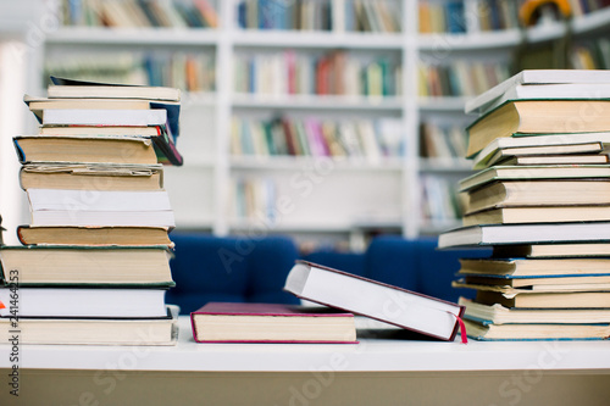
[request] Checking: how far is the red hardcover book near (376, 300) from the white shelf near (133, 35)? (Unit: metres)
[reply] about 2.58 meters
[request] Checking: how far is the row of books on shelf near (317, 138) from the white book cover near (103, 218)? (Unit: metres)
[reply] about 2.38 meters
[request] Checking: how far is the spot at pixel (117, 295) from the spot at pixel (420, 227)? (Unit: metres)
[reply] about 2.44 meters
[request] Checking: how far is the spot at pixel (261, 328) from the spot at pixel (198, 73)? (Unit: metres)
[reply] about 2.46 meters
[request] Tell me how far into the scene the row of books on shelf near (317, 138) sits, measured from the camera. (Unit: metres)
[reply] about 3.55 meters
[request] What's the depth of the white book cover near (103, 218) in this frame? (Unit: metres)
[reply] about 1.21 meters
